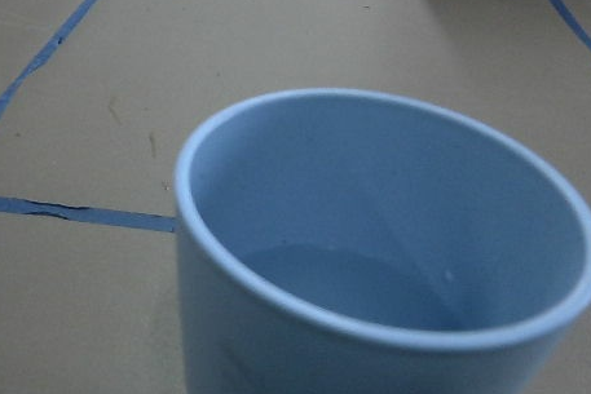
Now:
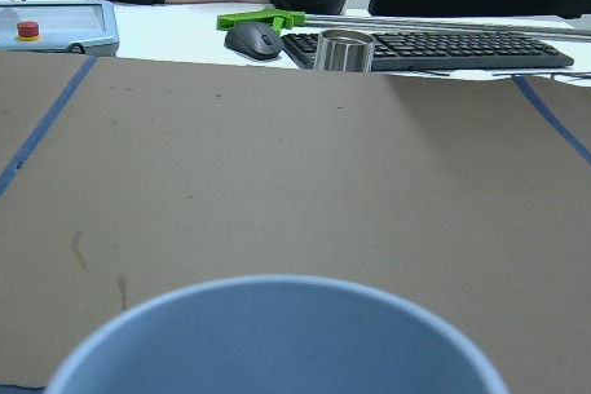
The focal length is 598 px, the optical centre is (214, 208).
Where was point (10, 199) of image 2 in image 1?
[52, 68]
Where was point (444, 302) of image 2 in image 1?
hidden
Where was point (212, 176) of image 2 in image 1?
[239, 58]
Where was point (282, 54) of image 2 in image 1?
out of view
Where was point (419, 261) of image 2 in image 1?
hidden
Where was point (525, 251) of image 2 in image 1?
[529, 133]
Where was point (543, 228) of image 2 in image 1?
[550, 115]
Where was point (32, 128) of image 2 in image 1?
[72, 11]
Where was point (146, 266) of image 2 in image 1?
[175, 126]
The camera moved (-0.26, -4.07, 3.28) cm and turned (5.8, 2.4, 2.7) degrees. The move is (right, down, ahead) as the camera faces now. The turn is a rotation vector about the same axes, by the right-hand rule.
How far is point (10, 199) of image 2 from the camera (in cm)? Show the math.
In image 1: (52, 68)
Lens distortion: small
With the camera's turn undone = (52, 68) rotated by (-5.8, -2.4, -2.7) degrees = (23, 138)
Disparity in y = 138 - 199 = -61 px
Pixels from centre = 138 - 208 = -70 px
Depth = (focal length * move down - pixels from centre * move ahead) / disparity = (598 * (-4.07) - (-70) * 3.28) / (-61) = (-2433.86 - (-229.6)) / (-61) = -2204.26 / (-61) = 36.1 cm
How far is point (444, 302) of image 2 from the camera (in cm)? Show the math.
In image 1: hidden, so can't triangulate
Depth by eye ≈ 29.3 cm
